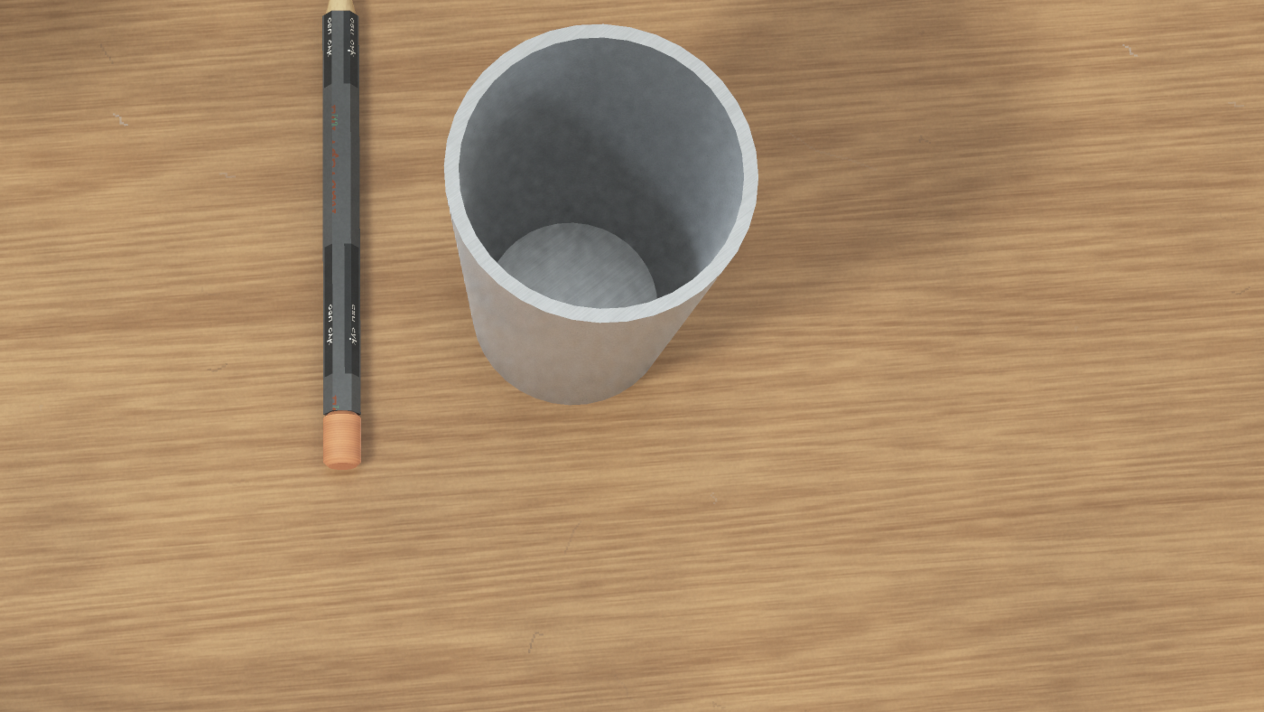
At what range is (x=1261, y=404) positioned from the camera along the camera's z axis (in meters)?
0.91

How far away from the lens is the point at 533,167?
0.87 m

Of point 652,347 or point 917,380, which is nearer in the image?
point 652,347

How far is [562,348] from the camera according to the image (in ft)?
2.72

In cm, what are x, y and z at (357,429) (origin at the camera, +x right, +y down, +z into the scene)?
(-6.2, 1.7, 88.1)

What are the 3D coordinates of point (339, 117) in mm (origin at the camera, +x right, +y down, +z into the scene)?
(-68, -55, 901)

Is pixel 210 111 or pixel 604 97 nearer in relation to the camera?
pixel 604 97

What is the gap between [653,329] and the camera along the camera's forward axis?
817 millimetres

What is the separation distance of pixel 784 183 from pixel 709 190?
0.251 feet

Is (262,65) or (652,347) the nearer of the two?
(652,347)

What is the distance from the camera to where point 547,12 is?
92.1cm

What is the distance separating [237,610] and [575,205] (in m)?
0.12

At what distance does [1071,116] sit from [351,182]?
0.564ft

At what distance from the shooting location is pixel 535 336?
0.83 m

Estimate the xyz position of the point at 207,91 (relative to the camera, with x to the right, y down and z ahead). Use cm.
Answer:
(-9.9, -6.2, 90.8)

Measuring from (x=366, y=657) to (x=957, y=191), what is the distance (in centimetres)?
17.8

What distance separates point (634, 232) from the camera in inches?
35.22

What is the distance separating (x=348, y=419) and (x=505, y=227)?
5.6 centimetres

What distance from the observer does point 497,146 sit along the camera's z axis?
842 millimetres

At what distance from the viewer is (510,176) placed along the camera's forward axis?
0.86m

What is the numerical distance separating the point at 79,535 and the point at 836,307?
0.18 metres
